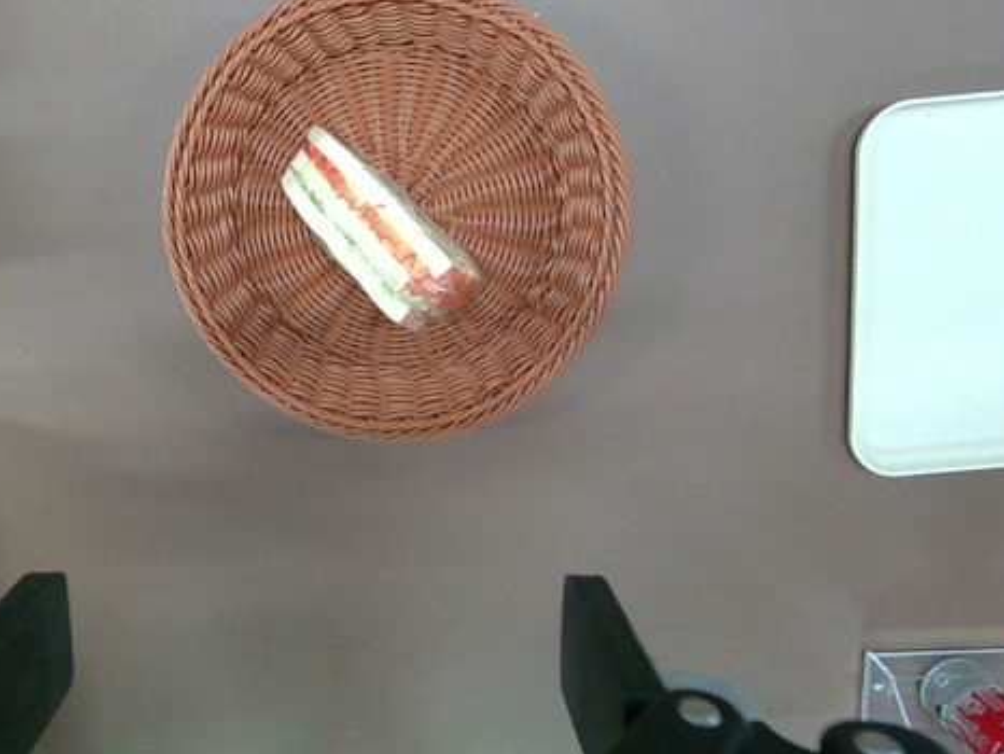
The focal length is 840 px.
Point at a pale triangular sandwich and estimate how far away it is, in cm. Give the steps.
Position in the image: (380, 229)
Endpoints: (339, 264), (406, 197)
Apparent size = √((406 − 339)² + (264 − 197)²) = 95 px
Physical size ≈ 5.5 cm
Distance from the camera = focal length × physical size ÷ apparent size = 840 × 5.5 ÷ 95 = 48.6 cm
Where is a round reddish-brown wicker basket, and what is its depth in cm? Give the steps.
Position in the image: (257, 332)
Endpoints: (231, 371), (562, 41)
Apparent size = √((562 − 231)² + (371 − 41)²) = 467 px
Physical size ≈ 29.3 cm
Distance from the camera = focal length × physical size ÷ apparent size = 840 × 29.3 ÷ 467 = 52.7 cm
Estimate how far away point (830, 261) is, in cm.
58.0
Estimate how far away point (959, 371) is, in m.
0.592
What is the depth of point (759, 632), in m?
0.641
